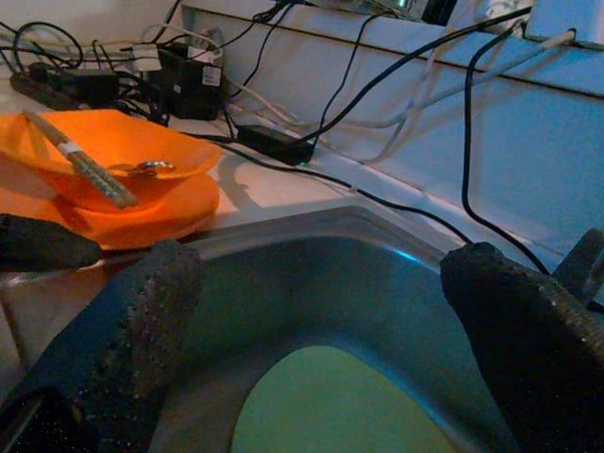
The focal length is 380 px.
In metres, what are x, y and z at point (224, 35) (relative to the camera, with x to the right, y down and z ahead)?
(-0.158, -0.374, 0.761)

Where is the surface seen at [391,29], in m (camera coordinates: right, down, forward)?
(0.114, -0.245, 0.484)

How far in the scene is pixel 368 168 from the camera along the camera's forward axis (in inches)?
21.83

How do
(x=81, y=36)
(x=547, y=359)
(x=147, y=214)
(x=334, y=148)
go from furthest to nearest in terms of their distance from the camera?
(x=81, y=36) > (x=334, y=148) > (x=147, y=214) > (x=547, y=359)

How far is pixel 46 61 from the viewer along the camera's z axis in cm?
68.6

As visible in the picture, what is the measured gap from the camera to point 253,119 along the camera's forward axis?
0.711 m

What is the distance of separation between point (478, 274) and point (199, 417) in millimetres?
347

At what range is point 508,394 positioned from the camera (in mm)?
77

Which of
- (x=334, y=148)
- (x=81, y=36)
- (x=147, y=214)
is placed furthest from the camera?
(x=81, y=36)

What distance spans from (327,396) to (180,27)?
83.1cm

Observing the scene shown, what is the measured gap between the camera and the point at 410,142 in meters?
0.499

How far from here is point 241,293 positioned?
1.215 feet

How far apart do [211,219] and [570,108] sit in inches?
14.55

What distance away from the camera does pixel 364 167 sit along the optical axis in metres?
0.558

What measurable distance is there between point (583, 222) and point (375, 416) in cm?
29.0

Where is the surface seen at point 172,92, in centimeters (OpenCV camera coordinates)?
(-24.3, -23.7, 70.1)

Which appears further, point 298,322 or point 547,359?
point 298,322

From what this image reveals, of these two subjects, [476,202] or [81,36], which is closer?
[476,202]

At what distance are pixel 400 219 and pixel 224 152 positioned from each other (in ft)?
0.947

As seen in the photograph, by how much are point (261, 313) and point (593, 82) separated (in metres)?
0.391

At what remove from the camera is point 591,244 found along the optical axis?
0.318m

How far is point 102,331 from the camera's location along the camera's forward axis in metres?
0.061

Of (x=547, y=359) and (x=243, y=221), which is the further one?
(x=243, y=221)
